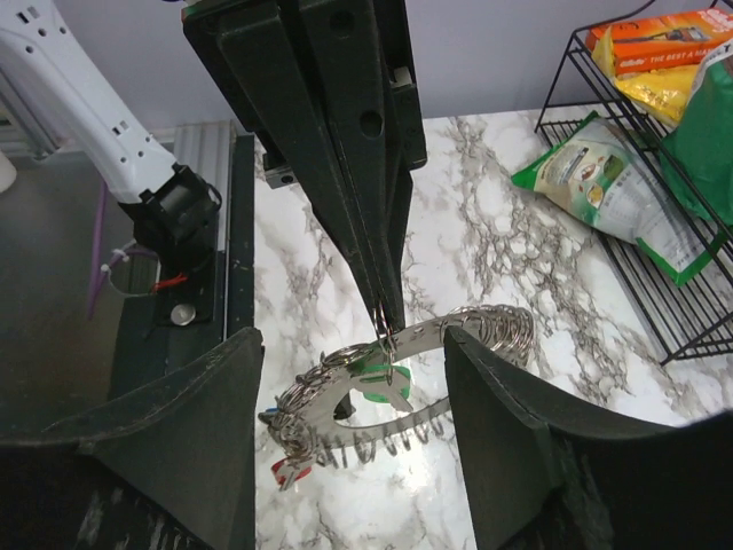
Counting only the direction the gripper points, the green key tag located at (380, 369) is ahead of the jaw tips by 1.1 centimeters.
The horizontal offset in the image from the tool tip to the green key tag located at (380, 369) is 1.1 centimeters to the right.
